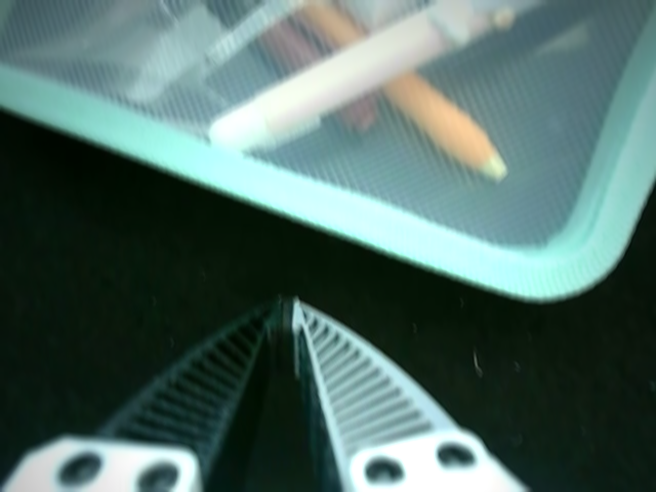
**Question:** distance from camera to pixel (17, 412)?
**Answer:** 6.3 in

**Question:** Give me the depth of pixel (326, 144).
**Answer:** 5.9 in

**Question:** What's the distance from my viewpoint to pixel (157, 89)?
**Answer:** 6.4 in

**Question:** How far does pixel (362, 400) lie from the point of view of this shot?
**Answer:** 3.7 in

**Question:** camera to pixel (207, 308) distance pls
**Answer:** 6.1 in

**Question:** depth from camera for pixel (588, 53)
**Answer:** 5.6 in

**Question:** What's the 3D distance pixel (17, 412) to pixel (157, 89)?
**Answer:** 4.8 in

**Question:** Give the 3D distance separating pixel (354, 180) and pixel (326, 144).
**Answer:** 0.6 in

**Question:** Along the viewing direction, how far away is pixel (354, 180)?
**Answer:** 5.8 in

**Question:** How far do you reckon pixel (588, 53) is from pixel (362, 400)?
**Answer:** 4.9 in

